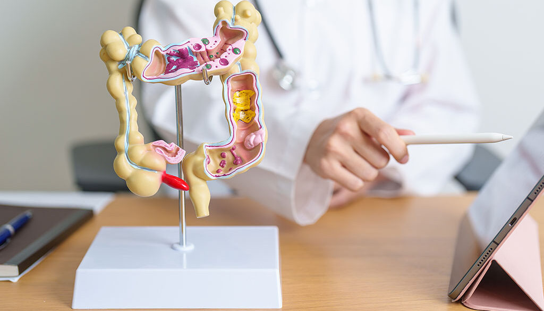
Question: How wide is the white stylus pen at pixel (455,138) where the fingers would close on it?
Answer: 0.008m

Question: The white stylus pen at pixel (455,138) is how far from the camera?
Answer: 0.674m

